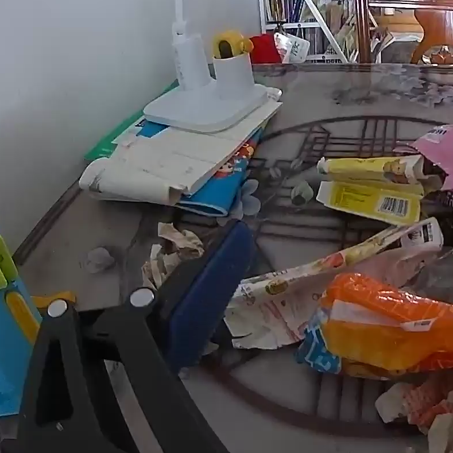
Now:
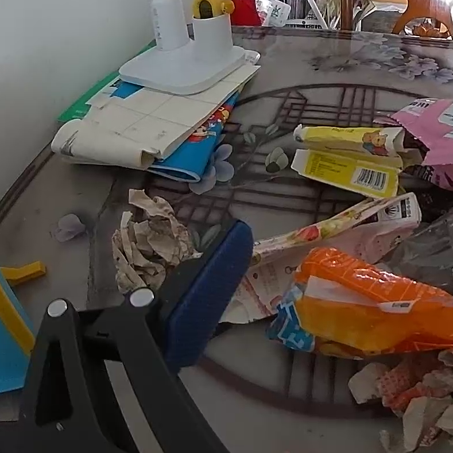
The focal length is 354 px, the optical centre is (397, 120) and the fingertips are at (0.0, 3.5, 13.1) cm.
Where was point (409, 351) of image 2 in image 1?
[433, 369]
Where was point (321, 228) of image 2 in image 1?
[346, 255]
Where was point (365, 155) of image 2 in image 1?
[387, 183]
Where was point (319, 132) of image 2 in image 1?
[342, 164]
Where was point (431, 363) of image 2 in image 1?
out of view
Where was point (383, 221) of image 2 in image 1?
[406, 246]
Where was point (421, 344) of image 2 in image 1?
[444, 362]
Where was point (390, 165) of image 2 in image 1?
[411, 192]
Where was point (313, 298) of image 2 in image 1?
[339, 320]
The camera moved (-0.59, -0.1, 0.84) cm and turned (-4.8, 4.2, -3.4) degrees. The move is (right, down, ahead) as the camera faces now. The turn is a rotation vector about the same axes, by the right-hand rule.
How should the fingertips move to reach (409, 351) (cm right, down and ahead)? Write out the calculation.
In image 1: (433, 369)
Lens distortion: too large to triangulate
Depth ≈ 15.3 cm
Right of the camera ≈ 0.6 cm
Down from the camera ≈ 11.8 cm
From the fingertips = (right, down, depth) - fingertips = (0.6, 11.8, 15.3) - (0.0, 3.5, 13.1) = (0.6, 8.3, 2.2) cm
Between the fingers? no
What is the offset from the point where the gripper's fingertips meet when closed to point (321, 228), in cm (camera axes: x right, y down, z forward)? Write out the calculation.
In image 1: (346, 255)
Lens distortion: small
Without the rotation = (346, 255) rotated by (4.8, -4.2, 3.4) degrees = (314, 220)
Disparity in y = 220 - 228 = -8 px, too small to triangulate
Depth ≈ 21.7 cm
Right of the camera ≈ -4.9 cm
Down from the camera ≈ 6.9 cm
From the fingertips = (right, down, depth) - fingertips = (-4.9, 6.9, 21.7) - (0.0, 3.5, 13.1) = (-4.9, 3.4, 8.6) cm
Between the fingers? no
